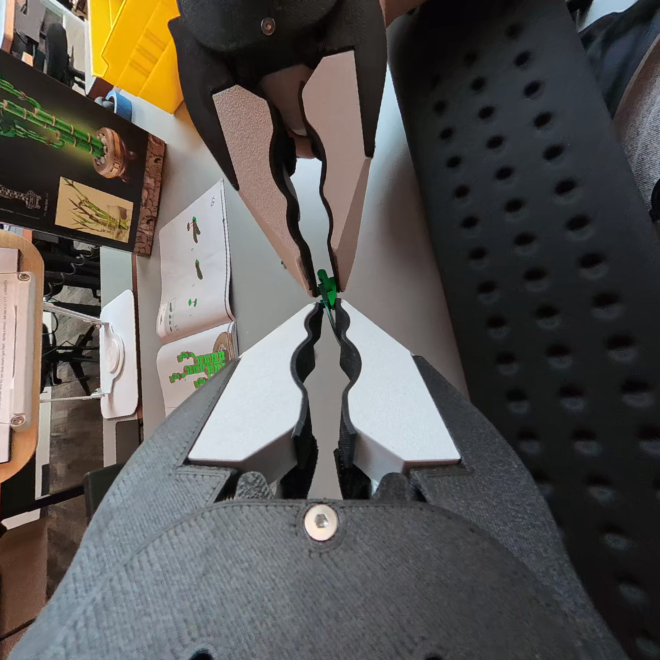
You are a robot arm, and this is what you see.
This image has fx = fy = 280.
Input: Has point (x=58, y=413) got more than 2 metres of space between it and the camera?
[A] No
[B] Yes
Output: B
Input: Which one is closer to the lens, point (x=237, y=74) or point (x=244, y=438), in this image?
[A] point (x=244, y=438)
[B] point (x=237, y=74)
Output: A
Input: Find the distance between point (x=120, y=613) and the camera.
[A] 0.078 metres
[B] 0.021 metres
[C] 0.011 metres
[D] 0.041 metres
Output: D
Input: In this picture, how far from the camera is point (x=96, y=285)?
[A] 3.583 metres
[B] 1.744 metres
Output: B
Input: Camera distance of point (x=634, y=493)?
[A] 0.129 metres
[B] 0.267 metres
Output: A
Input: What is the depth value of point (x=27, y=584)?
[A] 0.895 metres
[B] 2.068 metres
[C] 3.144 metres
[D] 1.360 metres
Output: C
